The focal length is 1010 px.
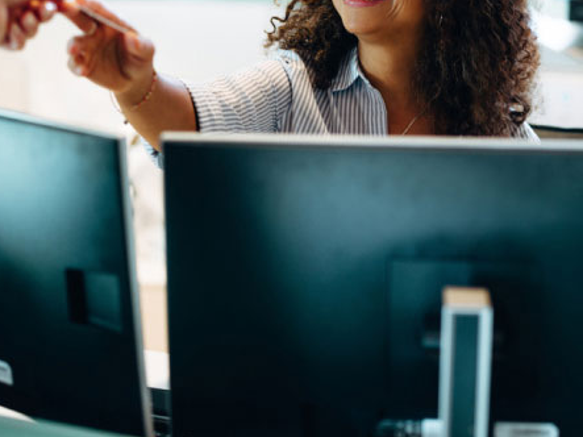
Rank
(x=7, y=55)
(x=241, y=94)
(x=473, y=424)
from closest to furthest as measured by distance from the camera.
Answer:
(x=473, y=424) < (x=241, y=94) < (x=7, y=55)

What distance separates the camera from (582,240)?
1.03m

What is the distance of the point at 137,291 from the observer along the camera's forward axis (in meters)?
1.10

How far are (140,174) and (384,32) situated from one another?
69.1 inches

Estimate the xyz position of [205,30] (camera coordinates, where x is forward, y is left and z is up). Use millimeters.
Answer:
(3557, 303, 663)

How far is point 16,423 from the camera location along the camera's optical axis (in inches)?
47.7

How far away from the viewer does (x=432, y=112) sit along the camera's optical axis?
191cm

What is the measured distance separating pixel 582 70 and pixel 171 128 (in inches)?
60.0

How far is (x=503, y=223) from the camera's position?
103cm

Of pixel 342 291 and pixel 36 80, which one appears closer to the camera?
pixel 342 291

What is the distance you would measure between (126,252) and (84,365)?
6.4 inches

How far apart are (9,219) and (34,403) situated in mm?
233

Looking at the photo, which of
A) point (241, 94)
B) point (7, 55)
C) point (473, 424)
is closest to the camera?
point (473, 424)

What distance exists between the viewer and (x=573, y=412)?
3.57 feet

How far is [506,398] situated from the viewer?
1.09m

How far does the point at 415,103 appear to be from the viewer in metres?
1.92

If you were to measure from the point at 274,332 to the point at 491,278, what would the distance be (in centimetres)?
24

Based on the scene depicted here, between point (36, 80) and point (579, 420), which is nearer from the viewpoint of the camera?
point (579, 420)

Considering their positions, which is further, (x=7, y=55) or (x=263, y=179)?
(x=7, y=55)

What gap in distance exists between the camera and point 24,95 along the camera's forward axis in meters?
3.74

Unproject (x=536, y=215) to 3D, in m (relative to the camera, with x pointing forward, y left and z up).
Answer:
(1.03, -0.25, 0.00)

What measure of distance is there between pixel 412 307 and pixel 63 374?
0.42 meters

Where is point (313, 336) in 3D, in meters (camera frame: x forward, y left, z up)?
(1.09, -0.02, -0.13)
